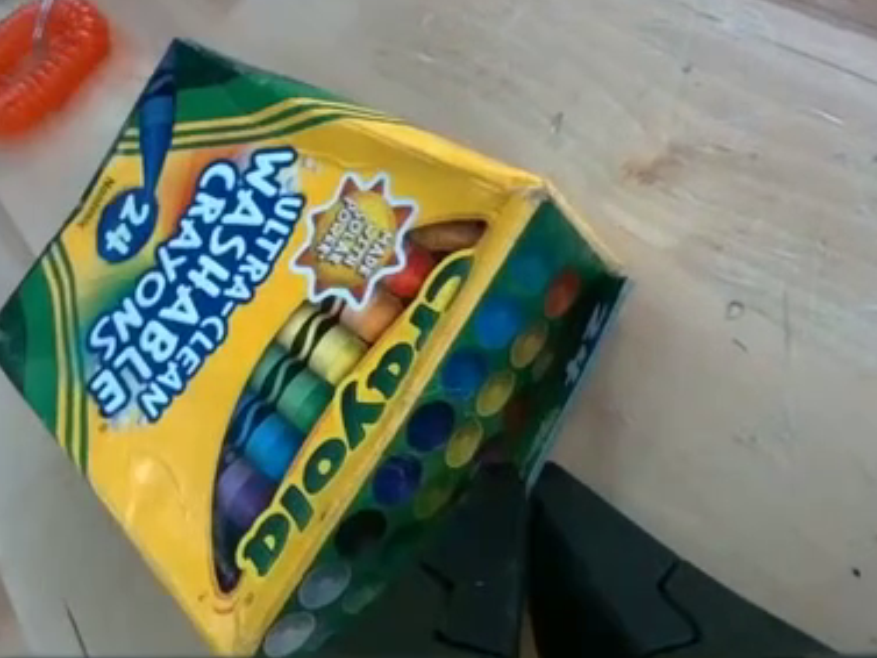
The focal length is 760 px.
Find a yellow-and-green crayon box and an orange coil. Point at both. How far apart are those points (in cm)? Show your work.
Yellow-and-green crayon box: pixel (296, 331), depth ~ 9.9 cm
Orange coil: pixel (17, 82), depth ~ 19.7 cm
Gap across the image ~ 11.9 cm
Depth gap = 19.7 - 9.9 = 9.8 cm
Total distance = sqrt(gap across the image**2 + depth gap**2) = sqrt(11.9**2 + 9.8**2) = 15.4 cm
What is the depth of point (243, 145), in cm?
11.6
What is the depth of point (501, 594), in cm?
6.8
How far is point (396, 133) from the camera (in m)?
0.103
